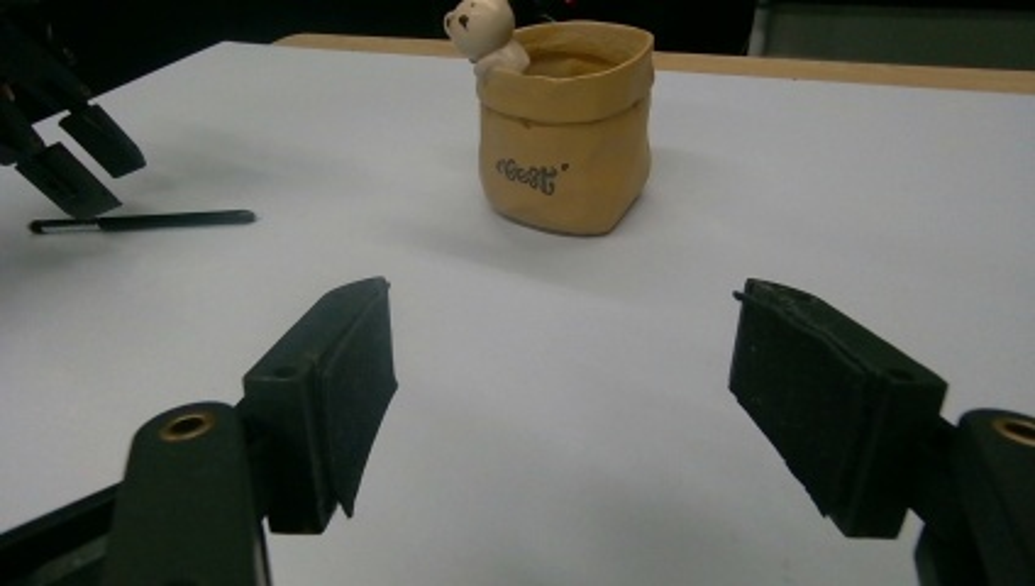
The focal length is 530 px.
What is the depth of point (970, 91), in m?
0.32
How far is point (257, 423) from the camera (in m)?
0.07
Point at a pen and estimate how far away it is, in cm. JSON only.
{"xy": [150, 220], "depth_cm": 31.0}
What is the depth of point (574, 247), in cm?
24.9
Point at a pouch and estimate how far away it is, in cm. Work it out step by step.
Pixel: (567, 135)
Endpoints: (482, 129), (648, 129)
Size in pixels = 648 - 482 = 166 px
Real size ~ 7.5 cm
Distance from the camera = focal length * real size / size in pixels = 530 * 7.5 / 166 = 23.9 cm
